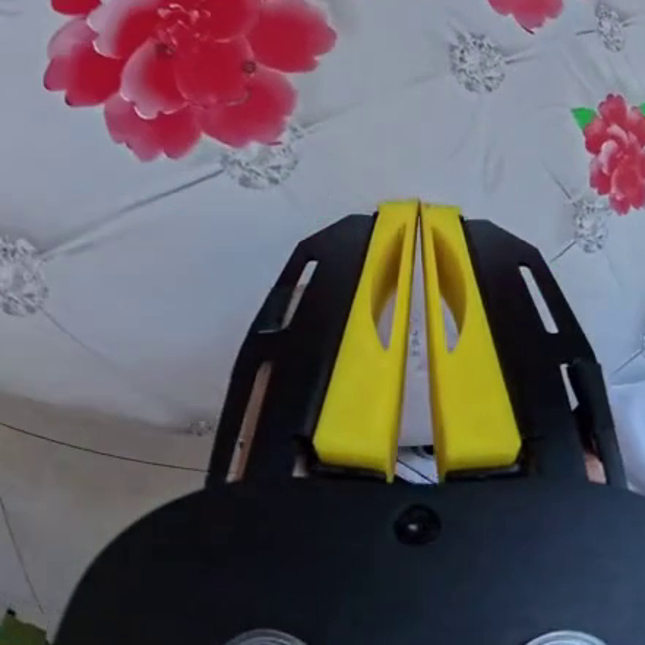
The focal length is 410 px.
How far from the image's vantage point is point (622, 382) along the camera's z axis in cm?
26.0

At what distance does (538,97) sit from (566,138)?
31mm

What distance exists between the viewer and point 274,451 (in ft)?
0.24

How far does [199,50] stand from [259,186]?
0.07m

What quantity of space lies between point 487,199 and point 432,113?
0.178 feet

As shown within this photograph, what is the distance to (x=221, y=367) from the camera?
0.619ft

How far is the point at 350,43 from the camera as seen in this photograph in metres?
0.16

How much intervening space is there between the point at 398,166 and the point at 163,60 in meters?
0.12

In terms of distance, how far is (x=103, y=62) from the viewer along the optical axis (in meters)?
0.14

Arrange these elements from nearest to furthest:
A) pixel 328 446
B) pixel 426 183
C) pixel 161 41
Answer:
pixel 328 446, pixel 161 41, pixel 426 183

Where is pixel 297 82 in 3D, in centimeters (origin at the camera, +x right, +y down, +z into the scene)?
(-1.5, -10.3, 16.2)

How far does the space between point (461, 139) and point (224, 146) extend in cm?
11.5

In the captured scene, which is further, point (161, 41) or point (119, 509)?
point (119, 509)

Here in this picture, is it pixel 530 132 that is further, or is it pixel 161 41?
pixel 530 132

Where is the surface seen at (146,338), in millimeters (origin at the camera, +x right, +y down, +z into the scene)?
(-77, 10, 179)

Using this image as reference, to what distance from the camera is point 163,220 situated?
0.17 m

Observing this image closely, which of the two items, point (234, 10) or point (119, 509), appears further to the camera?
point (119, 509)

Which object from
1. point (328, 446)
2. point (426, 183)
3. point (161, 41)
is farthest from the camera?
point (426, 183)

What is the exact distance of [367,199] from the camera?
18.2 cm

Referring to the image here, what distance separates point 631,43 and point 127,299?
347 mm

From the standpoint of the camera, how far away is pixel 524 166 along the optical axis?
19.3cm

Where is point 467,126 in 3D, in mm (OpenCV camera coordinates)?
(71, -97, 181)

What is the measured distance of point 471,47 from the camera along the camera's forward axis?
6.66 inches
